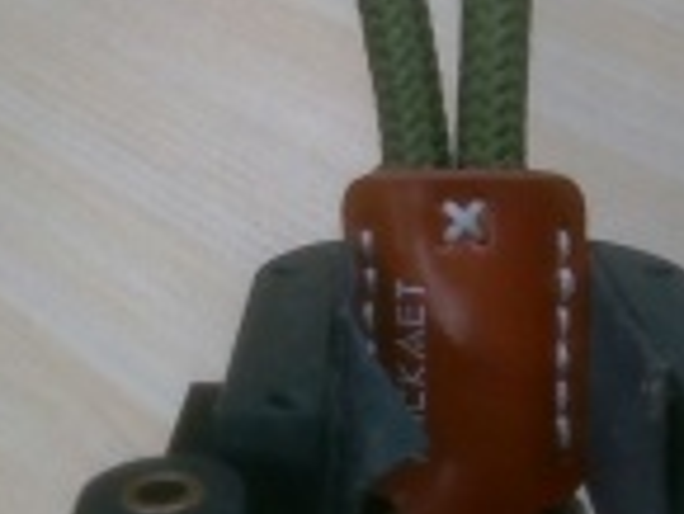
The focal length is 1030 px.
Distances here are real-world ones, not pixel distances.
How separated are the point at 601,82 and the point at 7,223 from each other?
11.6 centimetres

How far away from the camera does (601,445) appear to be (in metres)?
0.084

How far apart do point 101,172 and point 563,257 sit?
0.445 ft

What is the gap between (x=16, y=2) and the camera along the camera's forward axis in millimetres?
228

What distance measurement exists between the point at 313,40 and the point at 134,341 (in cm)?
6.9

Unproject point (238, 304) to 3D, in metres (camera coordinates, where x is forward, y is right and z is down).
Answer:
(0.181, -0.018, 0.008)

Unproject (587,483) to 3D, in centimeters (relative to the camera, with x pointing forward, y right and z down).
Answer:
(8.8, 2.1, 1.9)

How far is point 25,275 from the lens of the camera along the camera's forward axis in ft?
0.639

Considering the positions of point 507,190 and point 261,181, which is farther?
point 261,181

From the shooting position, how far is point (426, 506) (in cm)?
8.5

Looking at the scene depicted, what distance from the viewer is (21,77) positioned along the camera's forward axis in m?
0.218

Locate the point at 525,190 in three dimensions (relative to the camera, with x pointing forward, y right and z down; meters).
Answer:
(0.081, 0.015, -0.005)

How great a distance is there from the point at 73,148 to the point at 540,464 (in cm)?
14.4

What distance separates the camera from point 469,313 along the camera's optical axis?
8.3 centimetres

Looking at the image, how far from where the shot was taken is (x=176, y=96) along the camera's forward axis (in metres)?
0.205

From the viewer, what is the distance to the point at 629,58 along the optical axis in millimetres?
183

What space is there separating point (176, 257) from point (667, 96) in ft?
0.302

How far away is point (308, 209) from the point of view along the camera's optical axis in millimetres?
186

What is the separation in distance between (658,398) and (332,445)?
24mm
